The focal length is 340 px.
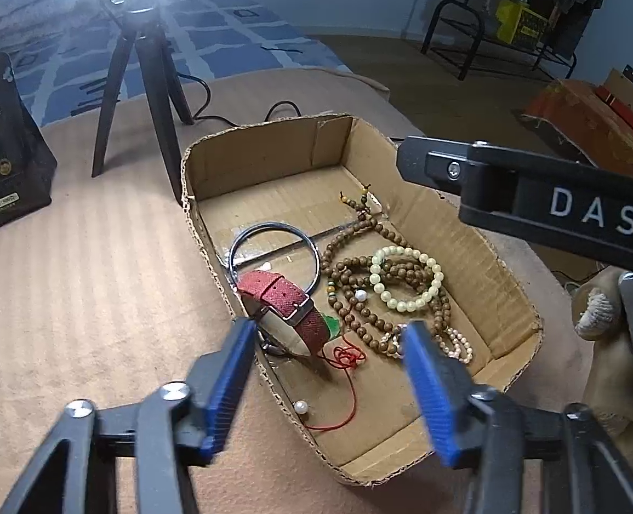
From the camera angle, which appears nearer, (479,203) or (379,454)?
(479,203)

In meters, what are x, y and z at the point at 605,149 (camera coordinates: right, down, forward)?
(1.216, -0.435, 0.981)

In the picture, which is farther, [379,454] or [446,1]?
[446,1]

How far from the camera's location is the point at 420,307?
9.60 inches

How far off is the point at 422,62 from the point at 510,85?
652 mm

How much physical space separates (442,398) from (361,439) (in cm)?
14.2

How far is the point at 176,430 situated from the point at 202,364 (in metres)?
0.025

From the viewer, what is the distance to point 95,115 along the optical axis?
343mm

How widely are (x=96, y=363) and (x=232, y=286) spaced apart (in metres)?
0.120

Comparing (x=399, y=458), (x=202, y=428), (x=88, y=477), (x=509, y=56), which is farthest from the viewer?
(x=509, y=56)

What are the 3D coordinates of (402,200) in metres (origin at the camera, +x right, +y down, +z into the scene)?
(0.075, -0.049, 0.288)

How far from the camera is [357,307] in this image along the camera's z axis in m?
0.244

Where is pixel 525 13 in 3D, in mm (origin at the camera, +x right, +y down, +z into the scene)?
(1198, -1390, 1282)

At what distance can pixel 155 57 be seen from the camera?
21.5 cm

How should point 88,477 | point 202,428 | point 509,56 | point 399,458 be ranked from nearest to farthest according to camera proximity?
point 88,477, point 202,428, point 399,458, point 509,56

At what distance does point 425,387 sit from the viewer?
86 millimetres

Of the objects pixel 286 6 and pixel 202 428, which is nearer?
pixel 202 428

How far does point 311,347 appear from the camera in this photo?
0.618ft

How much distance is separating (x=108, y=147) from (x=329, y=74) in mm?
356

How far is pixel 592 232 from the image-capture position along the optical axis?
6.0 centimetres

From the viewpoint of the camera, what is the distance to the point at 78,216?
261 mm

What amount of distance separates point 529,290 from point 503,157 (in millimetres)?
280

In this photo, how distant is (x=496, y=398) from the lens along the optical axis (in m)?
0.071
